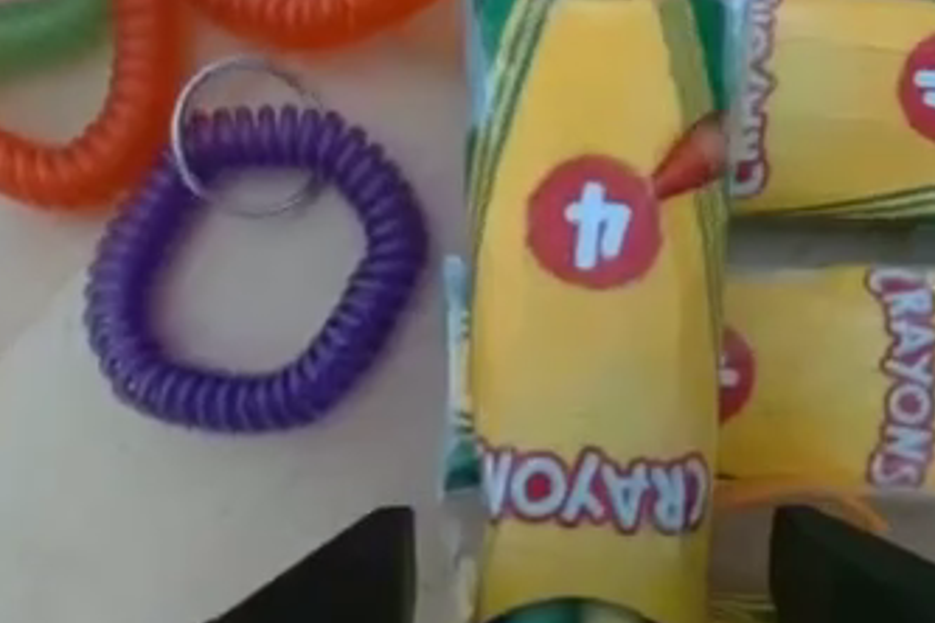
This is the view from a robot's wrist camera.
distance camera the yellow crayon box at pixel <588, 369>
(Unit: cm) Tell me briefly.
Looks like 9.7 cm.
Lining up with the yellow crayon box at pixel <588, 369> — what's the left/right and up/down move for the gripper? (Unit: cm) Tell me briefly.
I'd say 0.2 cm left and 2.3 cm up.
